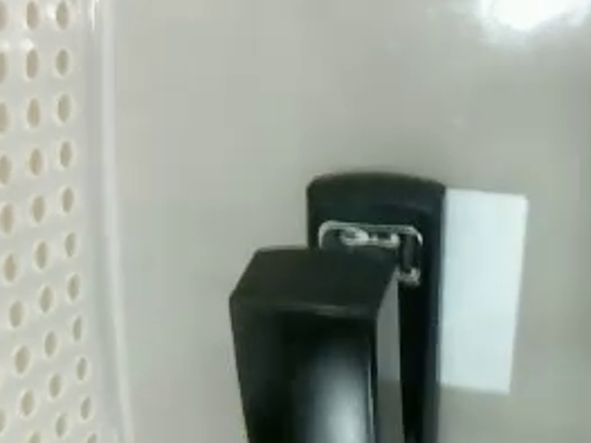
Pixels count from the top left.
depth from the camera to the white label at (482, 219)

~19.1 cm

